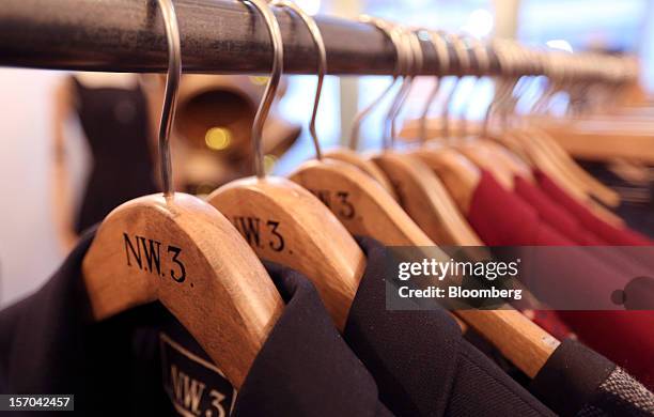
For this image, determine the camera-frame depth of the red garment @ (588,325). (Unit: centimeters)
55.6 centimeters
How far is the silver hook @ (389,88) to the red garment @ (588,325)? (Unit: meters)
0.259 meters
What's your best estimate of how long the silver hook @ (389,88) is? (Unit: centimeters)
11.0 centimeters
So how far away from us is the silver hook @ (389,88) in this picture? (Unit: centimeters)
63.4 centimeters
